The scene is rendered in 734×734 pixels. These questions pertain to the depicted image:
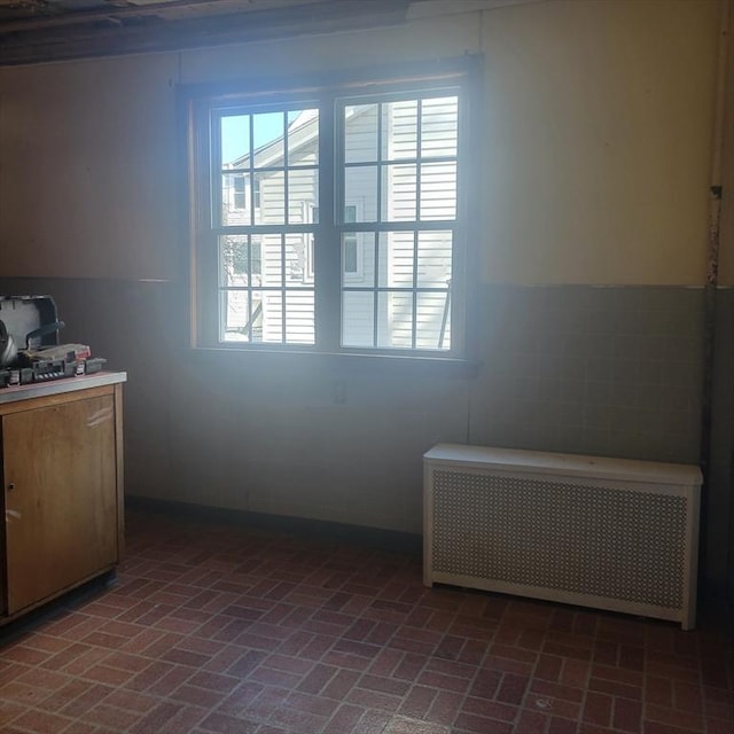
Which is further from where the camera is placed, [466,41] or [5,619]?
[466,41]

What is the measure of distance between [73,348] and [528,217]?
7.80 ft

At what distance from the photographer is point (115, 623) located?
326cm

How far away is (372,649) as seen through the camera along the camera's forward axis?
3.04m

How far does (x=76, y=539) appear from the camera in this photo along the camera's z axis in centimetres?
336

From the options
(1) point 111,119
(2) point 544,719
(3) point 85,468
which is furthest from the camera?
(1) point 111,119

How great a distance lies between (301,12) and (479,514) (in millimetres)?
2840

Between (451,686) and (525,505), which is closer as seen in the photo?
(451,686)

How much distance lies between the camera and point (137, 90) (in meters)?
4.62

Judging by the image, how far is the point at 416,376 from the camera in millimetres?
4082

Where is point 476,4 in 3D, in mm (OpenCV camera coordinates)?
(572, -1895, 3773)

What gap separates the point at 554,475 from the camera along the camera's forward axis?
3420 mm

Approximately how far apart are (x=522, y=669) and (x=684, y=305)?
190 centimetres

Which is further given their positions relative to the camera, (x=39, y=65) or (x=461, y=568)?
(x=39, y=65)

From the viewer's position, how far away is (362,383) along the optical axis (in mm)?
4219

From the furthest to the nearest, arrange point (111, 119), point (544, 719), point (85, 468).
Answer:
point (111, 119) > point (85, 468) > point (544, 719)

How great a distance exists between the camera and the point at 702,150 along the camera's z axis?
11.4 feet

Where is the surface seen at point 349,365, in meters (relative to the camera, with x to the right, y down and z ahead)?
(-0.10, -0.01, 4.21)

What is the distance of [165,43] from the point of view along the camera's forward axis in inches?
171

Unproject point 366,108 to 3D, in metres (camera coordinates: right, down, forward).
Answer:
(0.00, -1.49, 4.17)

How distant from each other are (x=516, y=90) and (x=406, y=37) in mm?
692

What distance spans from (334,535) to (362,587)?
2.34 feet

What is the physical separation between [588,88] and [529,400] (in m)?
1.62
